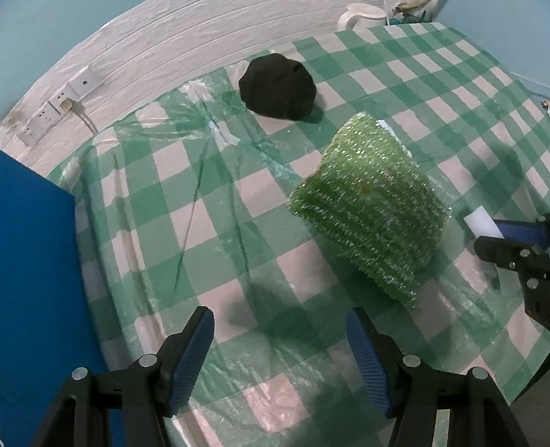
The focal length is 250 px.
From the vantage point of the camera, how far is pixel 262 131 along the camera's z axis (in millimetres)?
212

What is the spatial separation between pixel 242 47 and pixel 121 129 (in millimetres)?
649

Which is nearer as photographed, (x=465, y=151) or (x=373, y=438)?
(x=373, y=438)

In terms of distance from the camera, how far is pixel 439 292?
0.146 m

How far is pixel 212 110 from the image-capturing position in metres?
0.220

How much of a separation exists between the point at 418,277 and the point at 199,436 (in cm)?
18.4

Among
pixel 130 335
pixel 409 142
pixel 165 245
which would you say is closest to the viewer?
pixel 130 335

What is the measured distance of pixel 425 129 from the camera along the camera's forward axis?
20.5 cm

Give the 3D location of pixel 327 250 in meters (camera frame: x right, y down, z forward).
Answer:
(0.036, 0.018, 0.170)

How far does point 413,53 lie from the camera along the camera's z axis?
0.242 m

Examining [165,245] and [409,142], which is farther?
[409,142]

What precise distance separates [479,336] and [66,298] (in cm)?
30.8

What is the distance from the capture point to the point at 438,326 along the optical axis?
13.5 centimetres

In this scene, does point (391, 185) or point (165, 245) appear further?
point (165, 245)

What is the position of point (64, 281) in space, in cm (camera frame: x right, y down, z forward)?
(-16.8, 4.2, 14.5)

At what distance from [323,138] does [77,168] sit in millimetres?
257

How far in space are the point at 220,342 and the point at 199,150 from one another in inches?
6.06

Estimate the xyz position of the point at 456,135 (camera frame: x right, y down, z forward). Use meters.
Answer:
(0.185, -0.095, 0.200)

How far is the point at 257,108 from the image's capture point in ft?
0.662

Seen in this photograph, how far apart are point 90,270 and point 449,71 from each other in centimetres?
45.9

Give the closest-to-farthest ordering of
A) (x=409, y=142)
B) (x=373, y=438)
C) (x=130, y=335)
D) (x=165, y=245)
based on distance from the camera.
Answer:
(x=373, y=438) → (x=130, y=335) → (x=165, y=245) → (x=409, y=142)

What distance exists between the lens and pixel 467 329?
12.7cm

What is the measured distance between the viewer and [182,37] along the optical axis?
0.541m
